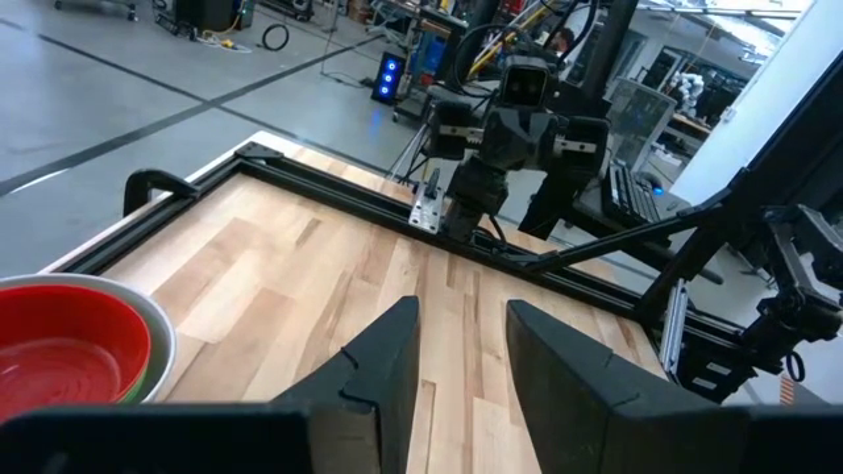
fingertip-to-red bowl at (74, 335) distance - 36 centimetres
